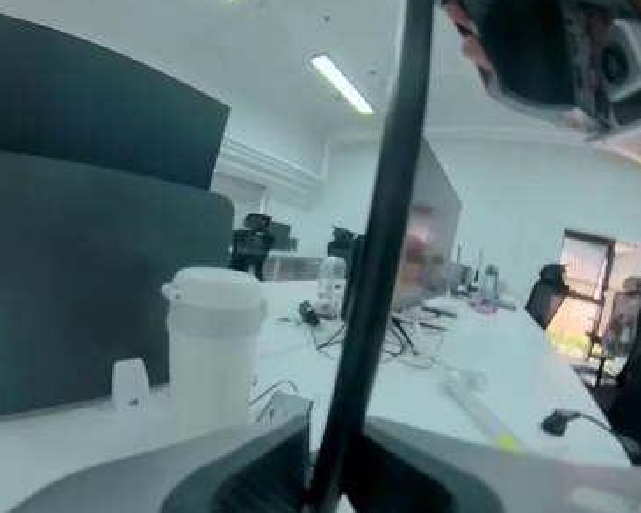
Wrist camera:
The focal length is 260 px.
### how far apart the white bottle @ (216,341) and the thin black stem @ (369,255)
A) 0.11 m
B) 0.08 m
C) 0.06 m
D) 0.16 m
D) 0.16 m

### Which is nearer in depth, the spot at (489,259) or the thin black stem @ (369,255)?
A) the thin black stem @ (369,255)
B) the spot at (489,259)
A) the thin black stem @ (369,255)

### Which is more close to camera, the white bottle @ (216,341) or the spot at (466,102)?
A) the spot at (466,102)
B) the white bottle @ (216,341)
B) the white bottle @ (216,341)

